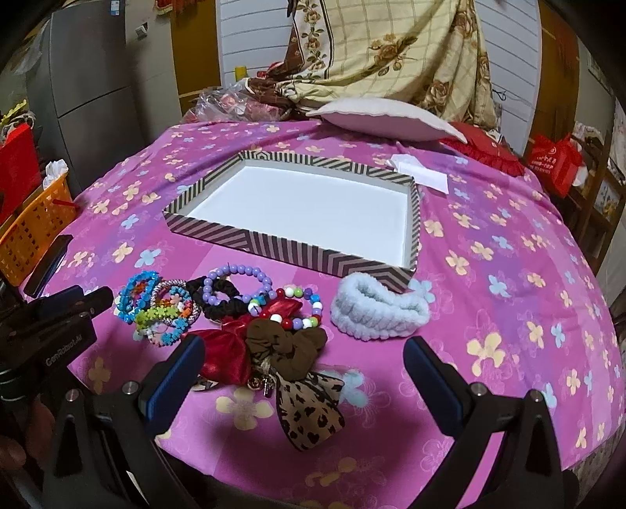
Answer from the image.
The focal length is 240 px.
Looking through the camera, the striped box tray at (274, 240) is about 24.9 centimetres away.
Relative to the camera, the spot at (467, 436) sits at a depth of 4.3 centimetres.
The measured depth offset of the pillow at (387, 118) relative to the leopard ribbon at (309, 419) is 35.1 centimetres.
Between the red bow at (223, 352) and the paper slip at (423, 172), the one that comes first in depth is the red bow.
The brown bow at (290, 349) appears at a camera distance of 16.4 centimetres.
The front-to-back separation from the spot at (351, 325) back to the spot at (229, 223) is 12.9 centimetres.
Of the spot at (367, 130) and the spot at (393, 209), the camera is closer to the spot at (393, 209).
